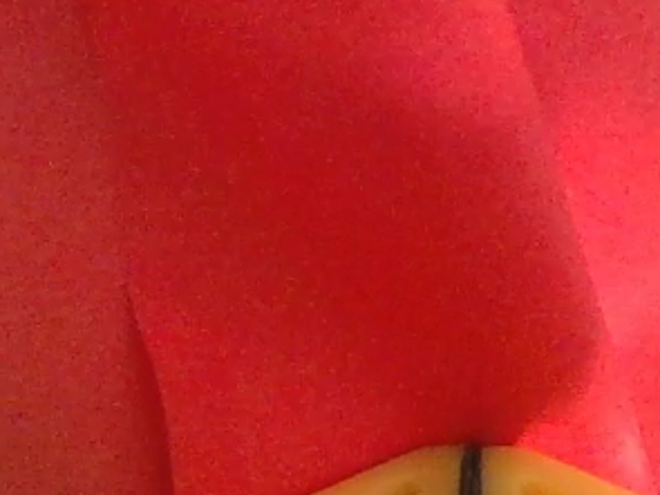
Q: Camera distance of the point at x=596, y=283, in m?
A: 0.09
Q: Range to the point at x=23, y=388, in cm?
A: 7
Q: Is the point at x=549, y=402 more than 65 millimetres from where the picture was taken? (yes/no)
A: yes
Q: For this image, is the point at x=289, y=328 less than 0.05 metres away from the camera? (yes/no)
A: no
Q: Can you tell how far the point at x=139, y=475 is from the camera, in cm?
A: 8
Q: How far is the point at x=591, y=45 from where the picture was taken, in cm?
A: 9
